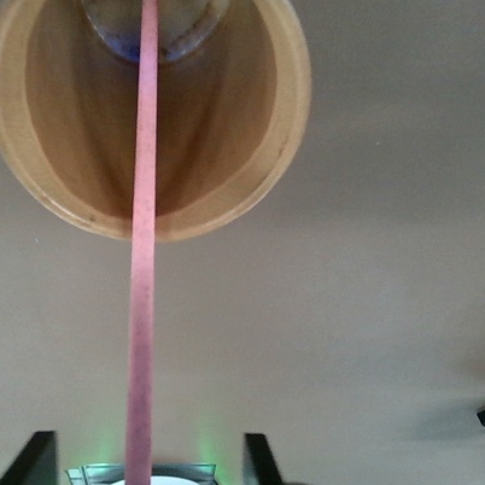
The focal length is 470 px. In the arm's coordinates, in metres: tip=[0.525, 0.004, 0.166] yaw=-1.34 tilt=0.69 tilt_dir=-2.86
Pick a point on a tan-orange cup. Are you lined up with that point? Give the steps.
Tan-orange cup: pixel (47, 101)
Going straight down, the gripper lands at: (149, 181)
Error right in the image: about -0.025 m
Error up in the image: about 0.097 m
Image right, in the arm's axes = (cos(yaw), sin(yaw)) = (cos(-1.34), sin(-1.34)) = (0.229, -0.973)
Image up, in the arm's axes = (-sin(yaw), cos(yaw)) = (0.973, 0.229)
Move = error right * image right + error up * image up = -0.025 * (0.229, -0.973) + 0.097 * (0.973, 0.229) = (0.089, 0.047) m
New position = tip + move = (0.525, 0.004) + (0.089, 0.047) = (0.614, 0.051) m
Distance to move = sqrt(0.089^2 + 0.047^2) = 0.101 m
Lined up (within 0.02 m)? 0.101 >= 0.02, so no
